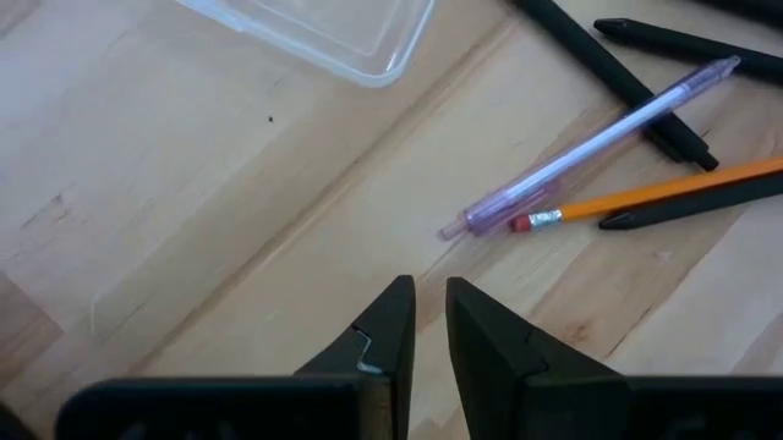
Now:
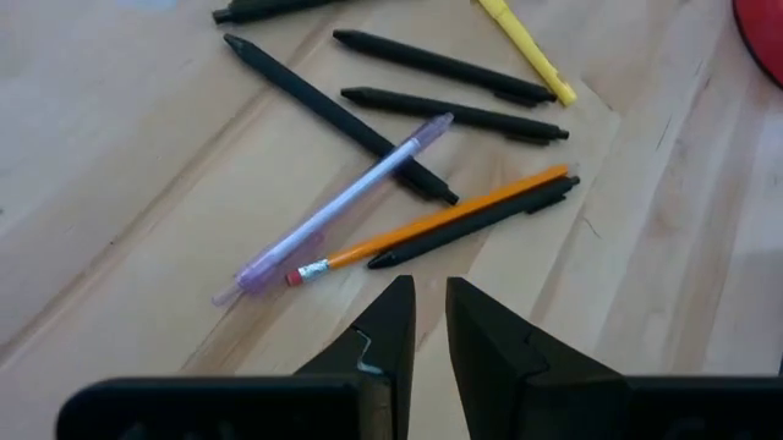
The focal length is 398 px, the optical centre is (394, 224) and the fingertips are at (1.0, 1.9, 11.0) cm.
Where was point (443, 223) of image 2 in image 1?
[692, 190]
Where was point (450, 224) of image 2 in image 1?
[701, 192]
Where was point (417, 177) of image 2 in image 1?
[674, 134]
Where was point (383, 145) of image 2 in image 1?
[638, 92]
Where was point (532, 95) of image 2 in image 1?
out of view
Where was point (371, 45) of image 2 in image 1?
out of view
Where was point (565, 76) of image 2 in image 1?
out of view
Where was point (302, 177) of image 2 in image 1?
[540, 119]
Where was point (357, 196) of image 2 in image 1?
[601, 147]
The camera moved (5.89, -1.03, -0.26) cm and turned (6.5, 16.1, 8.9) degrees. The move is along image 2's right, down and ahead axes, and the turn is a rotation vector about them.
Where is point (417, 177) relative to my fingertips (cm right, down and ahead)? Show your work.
Same point in image 1: (674, 134)
Lens distortion: small
Corrected for the turn = (674, 134) rotated by (-6.5, -16.1, -8.9) degrees = (517, 161)
Parallax in x = 517 - 417 = 100 px
Pixels from centre = 517 - 394 = 123 px
Depth = (focal length × move right - pixels from centre × move ahead) / parallax = (398 × 5.89 - 123 × (-0.26)) / 100 = (2344.22 - (-31.98)) / 100 = 2376.2 / 100 = 23.8 cm
Right of the camera = (x - centre x) × depth / focal length = (417 - 394) × 23.8 / 398 = 1.4 cm
Down from the camera = (y - centre y) × depth / focal length = (177 - 224) × 23.8 / 398 = -2.8 cm
From the fingertips = (right, down, depth) - fingertips = (1.4, -2.8, 23.8) - (1.0, 1.9, 11.0) = (0.4, -4.7, 12.8) cm
Would the fingertips close on that exact spot? no
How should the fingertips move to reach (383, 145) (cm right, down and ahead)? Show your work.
Same point in image 1: (638, 92)
Lens distortion: small
Corrected for the turn = (638, 92) rotated by (-6.5, -16.1, -8.9) degrees = (483, 129)
Parallax in x = 483 - 383 = 100 px
Pixels from centre = 483 - 394 = 89 px
Depth = (focal length × move right - pixels from centre × move ahead) / parallax = (398 × 5.89 - 89 × (-0.26)) / 100 = (2344.22 - (-23.14)) / 100 = 2367.36 / 100 = 23.7 cm
Right of the camera = (x - centre x) × depth / focal length = (383 - 394) × 23.7 / 398 = -0.7 cm
Down from the camera = (y - centre y) × depth / focal length = (145 - 224) × 23.7 / 398 = -4.7 cm
From the fingertips = (right, down, depth) - fingertips = (-0.7, -4.7, 23.7) - (1.0, 1.9, 11.0) = (-1.7, -6.6, 12.7) cm
Would the fingertips close on that exact spot? no
